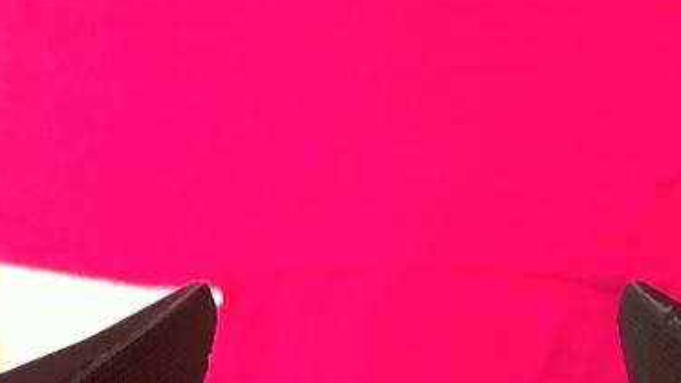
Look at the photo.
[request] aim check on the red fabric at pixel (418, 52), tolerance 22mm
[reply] no
